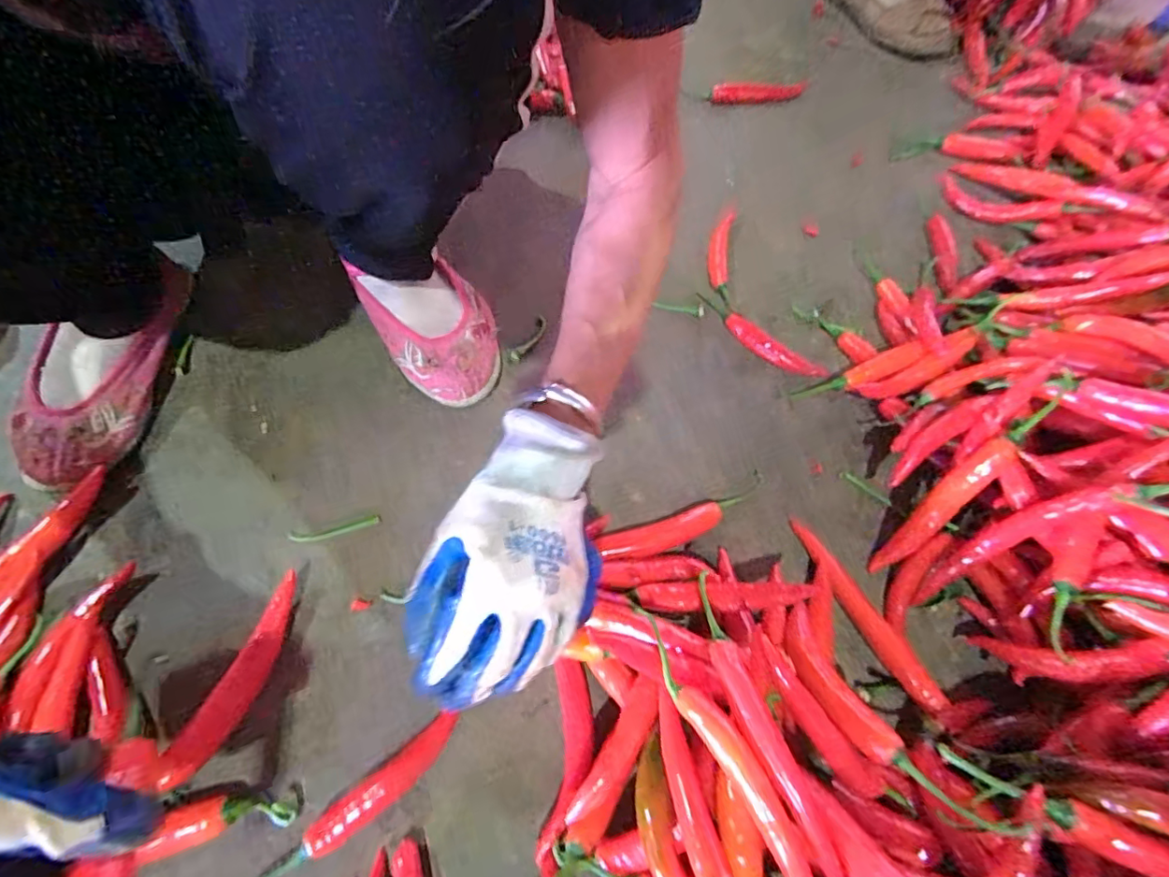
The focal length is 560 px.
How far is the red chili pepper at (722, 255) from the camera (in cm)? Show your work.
Edges: (732, 207), (723, 301)
Physical size ≈ 9.8 cm
Size in the image = sqrt((732 - 723)^2 + (301 - 207)^2) = 94 px
Depth = focal length * physical size / size in the image = 560 * 9.8 / 94 = 58.4 cm
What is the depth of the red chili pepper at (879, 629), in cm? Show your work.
Edges: (789, 525), (943, 711)
Physical size ≈ 17.5 cm
Size in the image = sqrt((943 - 789)^2 + (711 - 525)^2) = 241 px
Depth = focal length * physical size / size in the image = 560 * 17.5 / 241 = 40.7 cm
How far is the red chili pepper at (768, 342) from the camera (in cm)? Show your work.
Edges: (698, 296), (822, 378)
Physical size ≈ 14.1 cm
Size in the image = sqrt((822 - 698)^2 + (378 - 296)^2) = 149 px
Depth = focal length * physical size / size in the image = 560 * 14.1 / 149 = 53.0 cm
